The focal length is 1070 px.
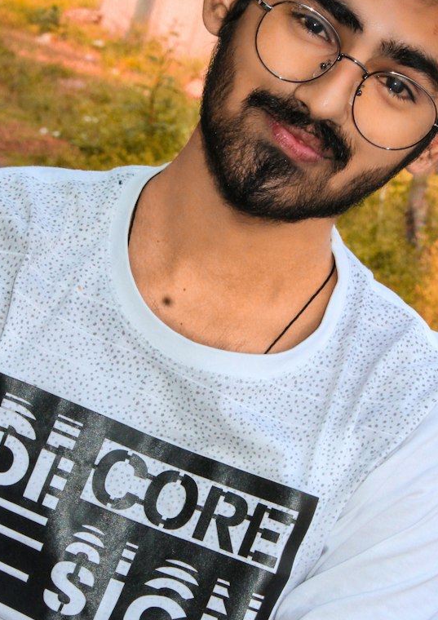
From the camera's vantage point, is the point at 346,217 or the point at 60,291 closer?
the point at 60,291

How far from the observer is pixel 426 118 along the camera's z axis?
1.89m

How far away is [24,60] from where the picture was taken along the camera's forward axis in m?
13.5

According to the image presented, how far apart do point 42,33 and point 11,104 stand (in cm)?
814

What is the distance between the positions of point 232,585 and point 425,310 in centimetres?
604

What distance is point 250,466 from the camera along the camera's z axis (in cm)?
164

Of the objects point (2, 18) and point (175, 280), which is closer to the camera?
point (175, 280)

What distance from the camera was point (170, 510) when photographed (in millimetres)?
1631

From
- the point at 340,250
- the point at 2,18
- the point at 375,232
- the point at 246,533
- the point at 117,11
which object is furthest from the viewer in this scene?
the point at 117,11

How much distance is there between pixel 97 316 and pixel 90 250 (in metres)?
0.12

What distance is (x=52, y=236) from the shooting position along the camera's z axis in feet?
5.66

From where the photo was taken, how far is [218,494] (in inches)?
64.2

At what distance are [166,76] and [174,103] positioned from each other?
6.33ft

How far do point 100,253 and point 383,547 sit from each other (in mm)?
632

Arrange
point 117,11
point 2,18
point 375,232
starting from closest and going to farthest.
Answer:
point 375,232 → point 2,18 → point 117,11

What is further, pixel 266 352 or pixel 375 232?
pixel 375 232

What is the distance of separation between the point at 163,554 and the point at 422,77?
904 mm

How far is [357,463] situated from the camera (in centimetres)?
165

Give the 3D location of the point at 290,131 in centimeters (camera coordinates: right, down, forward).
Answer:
(12, -30, 180)

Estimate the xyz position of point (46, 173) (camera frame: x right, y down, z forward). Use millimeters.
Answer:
(-297, -235, 1841)

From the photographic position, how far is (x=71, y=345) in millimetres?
1662

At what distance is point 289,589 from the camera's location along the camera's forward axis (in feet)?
5.42

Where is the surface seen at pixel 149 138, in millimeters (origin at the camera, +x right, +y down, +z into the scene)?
(-599, -1484, 9252)
